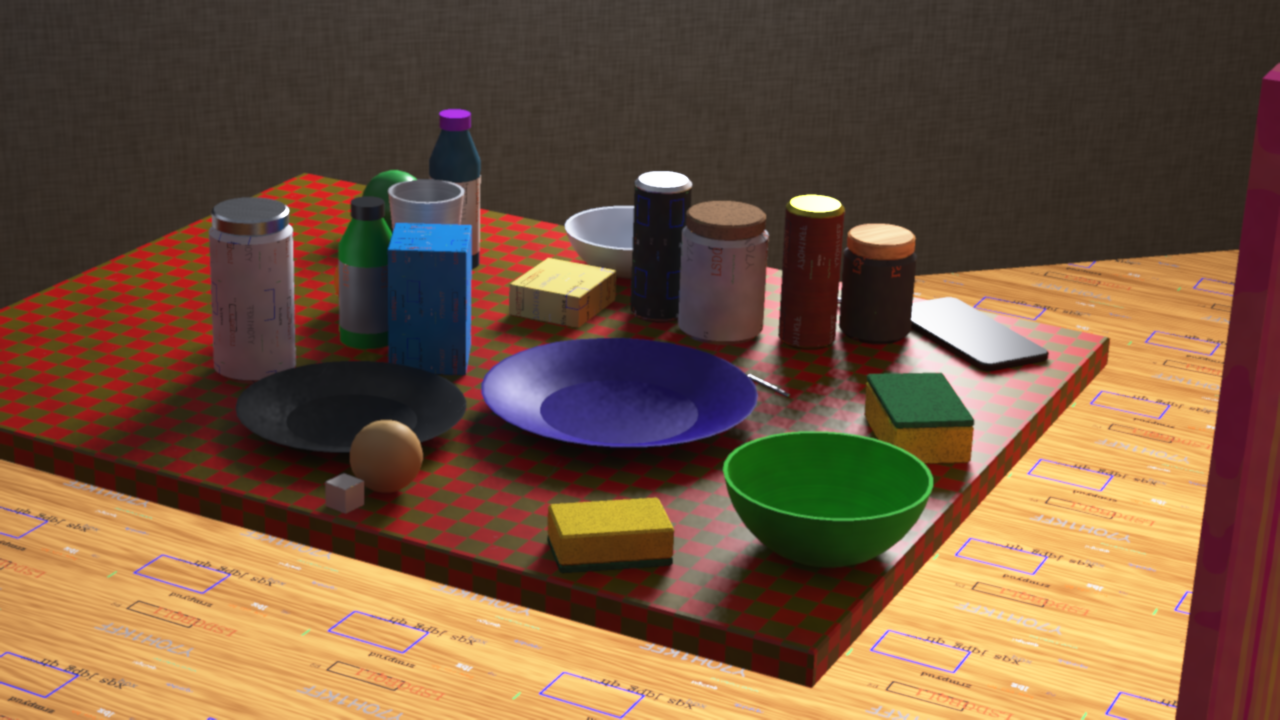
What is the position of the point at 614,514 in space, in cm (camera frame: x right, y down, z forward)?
(-1.9, 11.6, 178.2)

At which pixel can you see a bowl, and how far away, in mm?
[826,491], 1858 mm

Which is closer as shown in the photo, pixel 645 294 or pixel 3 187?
pixel 645 294

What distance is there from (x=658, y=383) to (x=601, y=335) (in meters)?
0.13

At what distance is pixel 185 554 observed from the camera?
149.13 inches

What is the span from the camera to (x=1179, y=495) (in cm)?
411.7

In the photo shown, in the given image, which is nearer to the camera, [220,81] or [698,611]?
[698,611]

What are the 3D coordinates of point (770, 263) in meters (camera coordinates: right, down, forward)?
(0.273, -0.202, 4.976)

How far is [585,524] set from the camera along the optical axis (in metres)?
1.76

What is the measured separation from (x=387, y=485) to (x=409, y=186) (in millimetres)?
502

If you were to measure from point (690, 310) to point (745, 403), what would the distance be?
0.20 meters

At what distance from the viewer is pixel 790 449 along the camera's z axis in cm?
185.9

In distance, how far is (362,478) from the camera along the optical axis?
1.85 meters

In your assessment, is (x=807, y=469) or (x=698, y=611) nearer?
(x=698, y=611)

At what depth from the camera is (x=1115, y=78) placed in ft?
16.61

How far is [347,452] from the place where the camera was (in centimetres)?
193.9

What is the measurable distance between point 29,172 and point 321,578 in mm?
1174

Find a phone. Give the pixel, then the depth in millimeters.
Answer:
[974,335], 2208 millimeters

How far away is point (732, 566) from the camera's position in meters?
1.78
